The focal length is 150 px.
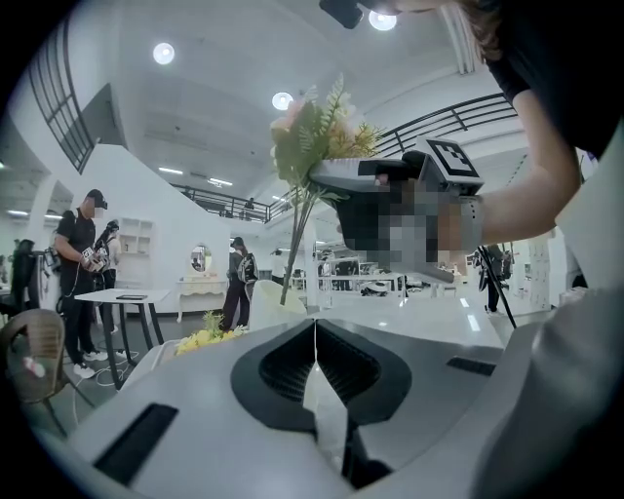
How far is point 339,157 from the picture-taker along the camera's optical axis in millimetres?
155

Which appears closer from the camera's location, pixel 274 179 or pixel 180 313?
pixel 180 313

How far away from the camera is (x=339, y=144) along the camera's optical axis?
0.495 feet

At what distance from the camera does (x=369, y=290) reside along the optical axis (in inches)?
103.45

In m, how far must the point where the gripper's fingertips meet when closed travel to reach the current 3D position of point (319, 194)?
0.128

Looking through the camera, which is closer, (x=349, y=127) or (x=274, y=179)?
(x=349, y=127)

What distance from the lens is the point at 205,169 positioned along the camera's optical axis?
442.9 centimetres

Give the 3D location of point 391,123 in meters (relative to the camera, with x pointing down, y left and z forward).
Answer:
(-2.931, -1.830, 2.549)

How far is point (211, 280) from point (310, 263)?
2325 millimetres

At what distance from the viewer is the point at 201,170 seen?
4392mm

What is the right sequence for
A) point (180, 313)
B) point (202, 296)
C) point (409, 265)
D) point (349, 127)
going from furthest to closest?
point (202, 296) > point (180, 313) > point (349, 127) > point (409, 265)

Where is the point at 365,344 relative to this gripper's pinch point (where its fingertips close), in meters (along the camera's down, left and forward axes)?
(-0.002, -0.020, -0.041)

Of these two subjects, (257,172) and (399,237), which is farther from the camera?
(257,172)

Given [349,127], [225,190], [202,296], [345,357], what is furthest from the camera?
[225,190]

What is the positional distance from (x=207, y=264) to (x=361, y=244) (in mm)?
3623

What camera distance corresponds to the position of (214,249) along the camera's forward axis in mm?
3022

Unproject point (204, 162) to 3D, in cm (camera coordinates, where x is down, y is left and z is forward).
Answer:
(-314.4, 390.5, 414.6)

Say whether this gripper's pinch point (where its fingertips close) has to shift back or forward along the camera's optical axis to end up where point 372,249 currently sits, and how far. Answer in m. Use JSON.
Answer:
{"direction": "forward", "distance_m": 0.050}

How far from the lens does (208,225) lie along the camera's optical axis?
292.9 centimetres

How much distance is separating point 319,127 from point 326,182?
62 mm

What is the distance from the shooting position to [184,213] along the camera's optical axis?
2.477m

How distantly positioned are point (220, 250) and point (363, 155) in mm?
3717

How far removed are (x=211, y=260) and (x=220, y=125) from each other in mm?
3815

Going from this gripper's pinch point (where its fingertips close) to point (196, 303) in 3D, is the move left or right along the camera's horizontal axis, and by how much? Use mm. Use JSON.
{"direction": "left", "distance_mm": 2433}

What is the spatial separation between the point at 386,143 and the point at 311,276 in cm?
339.3

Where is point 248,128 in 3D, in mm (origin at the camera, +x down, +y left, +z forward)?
(-3505, 1859, 3341)

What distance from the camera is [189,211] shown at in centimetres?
257.0
